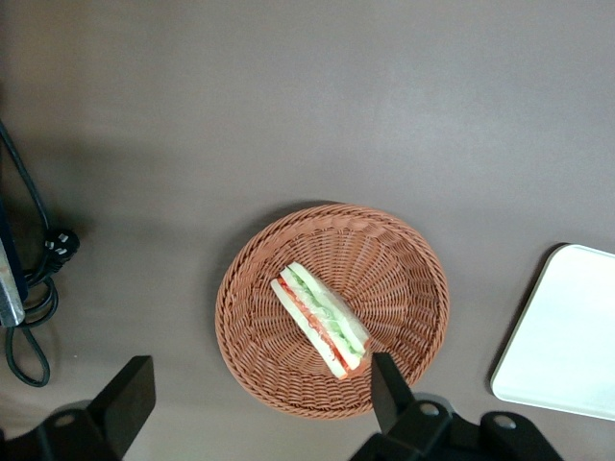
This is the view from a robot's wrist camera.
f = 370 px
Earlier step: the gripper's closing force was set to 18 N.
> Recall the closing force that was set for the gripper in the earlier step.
The gripper's closing force was set to 18 N.
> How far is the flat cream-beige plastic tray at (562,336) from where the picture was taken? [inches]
22.3 inches
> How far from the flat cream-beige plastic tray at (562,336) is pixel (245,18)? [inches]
24.6 inches
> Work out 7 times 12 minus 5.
79
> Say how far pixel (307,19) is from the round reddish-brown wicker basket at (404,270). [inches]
12.9 inches
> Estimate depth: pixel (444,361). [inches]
22.1 inches
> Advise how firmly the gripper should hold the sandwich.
Gently, to avoid squashing it.
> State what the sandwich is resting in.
The sandwich is in the round wicker basket.
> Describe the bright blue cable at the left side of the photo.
The cable at the left is black, not bright blue.
